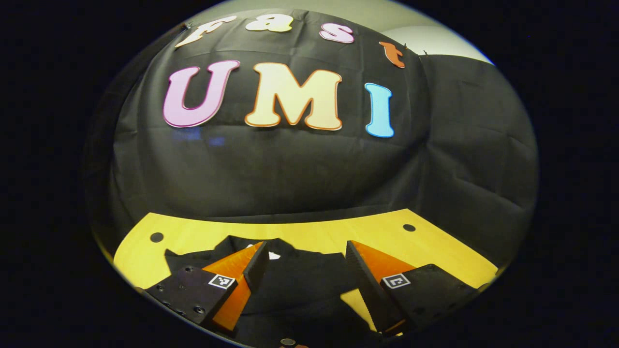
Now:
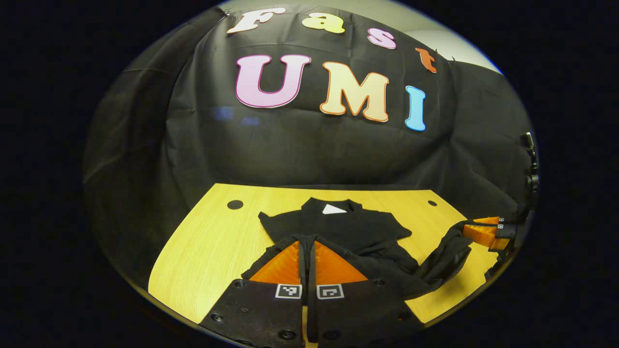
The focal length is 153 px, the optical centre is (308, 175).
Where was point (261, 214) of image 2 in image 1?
[168, 252]
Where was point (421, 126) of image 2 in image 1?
[388, 132]
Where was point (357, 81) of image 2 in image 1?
[297, 82]
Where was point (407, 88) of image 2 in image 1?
[367, 85]
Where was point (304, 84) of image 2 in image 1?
[229, 93]
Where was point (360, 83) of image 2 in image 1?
[300, 84]
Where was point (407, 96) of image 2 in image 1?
[367, 95]
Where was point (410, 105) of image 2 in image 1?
[371, 107]
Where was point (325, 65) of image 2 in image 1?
[256, 67]
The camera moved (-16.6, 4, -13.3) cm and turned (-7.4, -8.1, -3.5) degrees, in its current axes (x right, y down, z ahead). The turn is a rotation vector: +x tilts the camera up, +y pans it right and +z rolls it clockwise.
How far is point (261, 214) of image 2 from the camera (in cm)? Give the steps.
Match in image 1: (168, 252)
Lens distortion: too large to triangulate
Estimated depth ≈ 38.2 cm
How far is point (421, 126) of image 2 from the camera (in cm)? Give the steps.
Match in image 1: (388, 132)
Lens distortion: too large to triangulate
Estimated depth ≈ 59.6 cm
